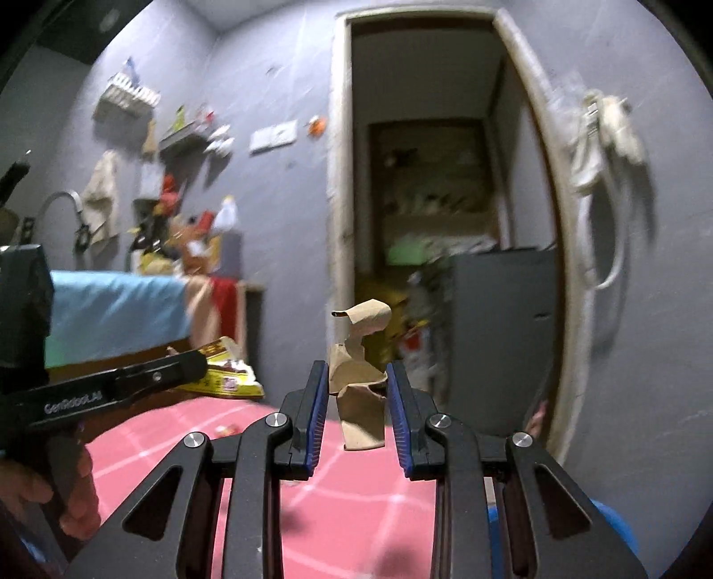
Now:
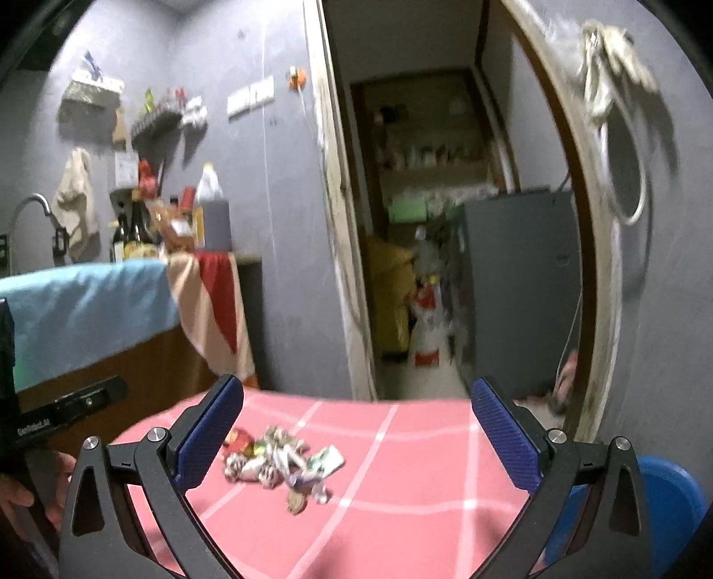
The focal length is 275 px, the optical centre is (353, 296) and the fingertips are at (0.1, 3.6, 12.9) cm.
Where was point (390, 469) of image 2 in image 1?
[344, 469]
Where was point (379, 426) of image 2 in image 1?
[342, 439]
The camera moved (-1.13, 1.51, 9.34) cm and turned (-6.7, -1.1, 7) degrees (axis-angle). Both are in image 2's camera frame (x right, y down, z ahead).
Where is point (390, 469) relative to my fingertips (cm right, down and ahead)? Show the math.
Same point in image 1: (344, 469)
Lens distortion: too large to triangulate
Depth ≈ 22.2 cm
Right of the camera ≈ 3.5 cm
Down from the camera ≈ 16.5 cm
Offset = (right, down, depth) − fingertips = (3.5, 16.5, 22.2) − (0.1, 3.6, 12.9) = (3.4, 12.9, 9.3) cm
Would the fingertips close on that exact spot? no
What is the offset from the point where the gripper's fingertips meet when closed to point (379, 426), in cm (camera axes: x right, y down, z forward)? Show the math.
Same point in image 1: (342, 439)
Lens distortion: too large to triangulate
Depth ≈ 29.9 cm
Right of the camera ≈ 3.0 cm
Down from the camera ≈ 15.5 cm
Offset = (right, down, depth) − fingertips = (3.0, 15.5, 29.9) − (0.1, 3.6, 12.9) = (2.9, 11.9, 17.0) cm
Would the fingertips close on that exact spot? no
